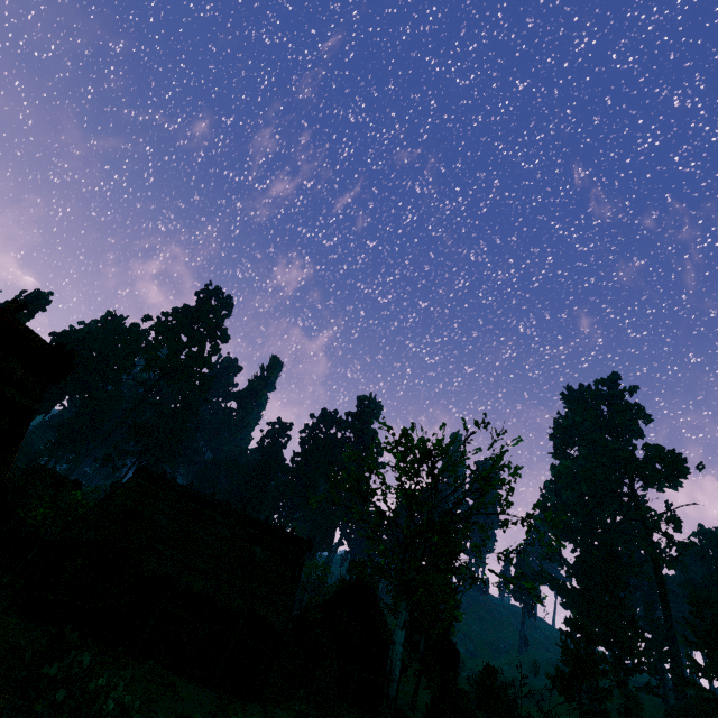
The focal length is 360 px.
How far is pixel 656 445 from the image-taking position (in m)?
61.5

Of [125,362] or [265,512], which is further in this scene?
[265,512]

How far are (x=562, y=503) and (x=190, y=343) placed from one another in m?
82.8

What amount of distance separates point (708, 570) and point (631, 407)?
34142 millimetres

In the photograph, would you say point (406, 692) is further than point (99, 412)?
No

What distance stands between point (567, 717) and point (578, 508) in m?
32.3

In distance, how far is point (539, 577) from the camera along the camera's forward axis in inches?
2835

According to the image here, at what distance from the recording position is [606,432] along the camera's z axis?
76375mm

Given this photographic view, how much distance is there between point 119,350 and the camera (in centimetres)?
7550

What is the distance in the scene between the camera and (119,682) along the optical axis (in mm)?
13133

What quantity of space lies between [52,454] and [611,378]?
114 m

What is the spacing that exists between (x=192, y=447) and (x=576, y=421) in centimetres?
8426

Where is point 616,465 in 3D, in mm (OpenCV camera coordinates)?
(54999, 22647, 76688)

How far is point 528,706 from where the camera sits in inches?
2318

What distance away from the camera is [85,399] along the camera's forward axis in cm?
6800

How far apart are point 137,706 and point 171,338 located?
69250 mm

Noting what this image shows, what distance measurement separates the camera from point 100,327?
76.6m

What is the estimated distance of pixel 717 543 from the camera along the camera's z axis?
7300cm

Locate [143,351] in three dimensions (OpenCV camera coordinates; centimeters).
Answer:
(-4177, -141, 6944)

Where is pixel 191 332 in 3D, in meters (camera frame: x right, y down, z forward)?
(-34.13, -5.37, 73.06)

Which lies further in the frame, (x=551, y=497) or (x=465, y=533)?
(x=551, y=497)

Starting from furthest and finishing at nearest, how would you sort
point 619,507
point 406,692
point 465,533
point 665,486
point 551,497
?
point 551,497 → point 619,507 → point 665,486 → point 406,692 → point 465,533

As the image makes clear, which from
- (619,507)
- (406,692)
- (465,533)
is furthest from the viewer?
(619,507)
